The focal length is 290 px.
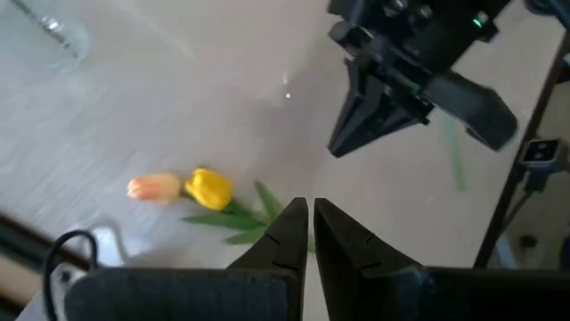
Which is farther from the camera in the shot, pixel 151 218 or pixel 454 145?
pixel 454 145

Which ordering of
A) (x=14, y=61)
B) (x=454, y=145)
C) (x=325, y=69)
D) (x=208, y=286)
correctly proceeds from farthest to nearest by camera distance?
(x=454, y=145) > (x=325, y=69) > (x=14, y=61) > (x=208, y=286)

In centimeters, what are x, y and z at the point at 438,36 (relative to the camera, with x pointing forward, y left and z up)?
(18.9, -10.1, 8.4)

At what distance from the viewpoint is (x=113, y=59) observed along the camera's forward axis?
29.5cm

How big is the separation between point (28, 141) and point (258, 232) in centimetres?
23.6

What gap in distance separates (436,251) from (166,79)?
403mm

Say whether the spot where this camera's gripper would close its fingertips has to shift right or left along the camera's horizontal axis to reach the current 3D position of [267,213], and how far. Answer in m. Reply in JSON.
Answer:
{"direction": "left", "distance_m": 0.032}

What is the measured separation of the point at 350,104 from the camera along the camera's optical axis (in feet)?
0.815

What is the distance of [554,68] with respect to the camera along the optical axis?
50.0 cm

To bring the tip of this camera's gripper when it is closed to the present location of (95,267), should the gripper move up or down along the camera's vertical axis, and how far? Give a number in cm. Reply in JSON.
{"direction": "down", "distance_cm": 8.0}

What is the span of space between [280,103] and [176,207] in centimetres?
16.4

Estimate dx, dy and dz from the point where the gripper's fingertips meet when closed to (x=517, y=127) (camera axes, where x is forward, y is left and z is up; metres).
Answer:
(0.060, -0.127, 0.040)

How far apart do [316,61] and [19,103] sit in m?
0.312

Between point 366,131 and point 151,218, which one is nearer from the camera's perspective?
point 366,131

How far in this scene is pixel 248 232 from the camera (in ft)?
1.024

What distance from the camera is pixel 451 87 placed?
0.528ft

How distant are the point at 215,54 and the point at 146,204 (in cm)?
17.9

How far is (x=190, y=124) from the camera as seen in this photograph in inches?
12.28

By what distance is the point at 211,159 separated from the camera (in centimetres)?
31.5

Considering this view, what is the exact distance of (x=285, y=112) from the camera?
1.133ft

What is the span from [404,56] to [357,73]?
4.9 centimetres

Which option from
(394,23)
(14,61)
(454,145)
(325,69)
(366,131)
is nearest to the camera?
(394,23)

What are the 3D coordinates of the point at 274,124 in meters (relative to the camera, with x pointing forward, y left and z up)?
(0.340, 0.014, 0.045)

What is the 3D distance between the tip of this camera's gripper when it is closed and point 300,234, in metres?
0.036

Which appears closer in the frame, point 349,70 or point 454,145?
point 349,70

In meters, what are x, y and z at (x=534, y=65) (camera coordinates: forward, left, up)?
(0.487, -0.423, 0.166)

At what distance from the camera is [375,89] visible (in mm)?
226
